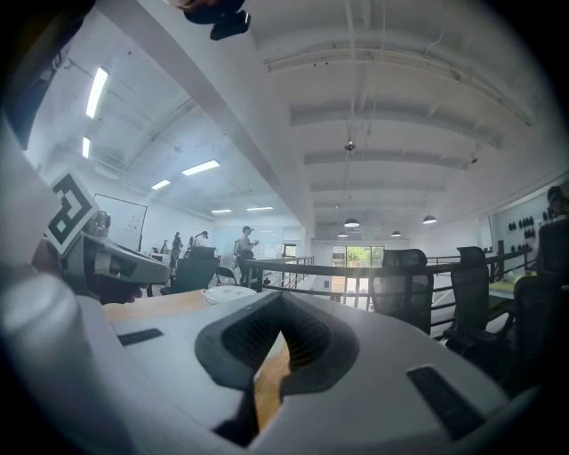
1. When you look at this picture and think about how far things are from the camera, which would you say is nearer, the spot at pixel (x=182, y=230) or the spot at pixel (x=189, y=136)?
The spot at pixel (x=189, y=136) is nearer the lens.
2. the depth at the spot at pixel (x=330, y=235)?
Its depth is about 622 centimetres.
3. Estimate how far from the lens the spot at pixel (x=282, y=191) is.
229 centimetres or so.
